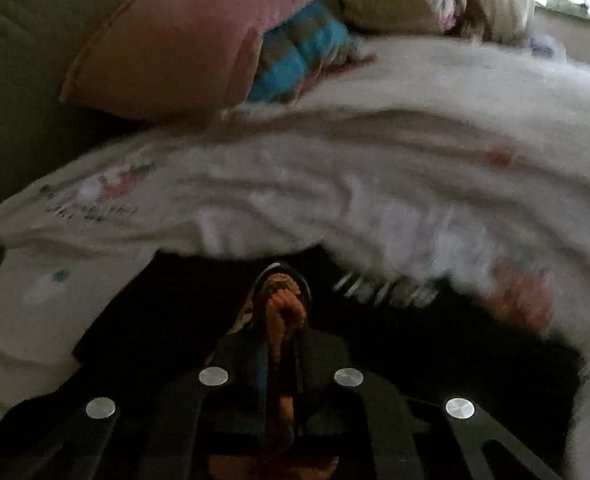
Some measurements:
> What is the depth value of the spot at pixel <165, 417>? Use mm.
Estimated at 67 mm.
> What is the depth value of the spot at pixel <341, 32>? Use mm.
Estimated at 859 mm.
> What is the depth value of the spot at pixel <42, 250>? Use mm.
Estimated at 426 mm.
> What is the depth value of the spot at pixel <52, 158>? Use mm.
Estimated at 662 mm.
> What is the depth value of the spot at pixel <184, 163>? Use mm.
Estimated at 575 mm.
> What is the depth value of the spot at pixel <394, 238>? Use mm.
Estimated at 391 mm.
